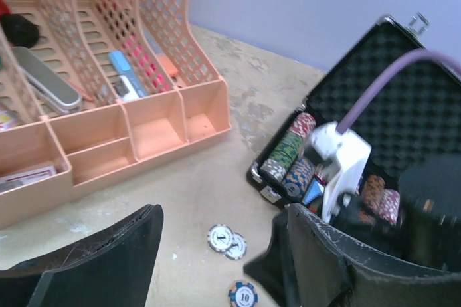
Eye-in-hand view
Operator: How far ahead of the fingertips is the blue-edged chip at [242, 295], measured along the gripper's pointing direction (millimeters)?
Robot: ~44 millimeters.
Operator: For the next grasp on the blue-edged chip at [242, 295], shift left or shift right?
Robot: Right.
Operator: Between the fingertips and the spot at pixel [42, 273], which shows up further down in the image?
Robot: The spot at pixel [42, 273].
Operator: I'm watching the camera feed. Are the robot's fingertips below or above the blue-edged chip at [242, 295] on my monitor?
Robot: Above.
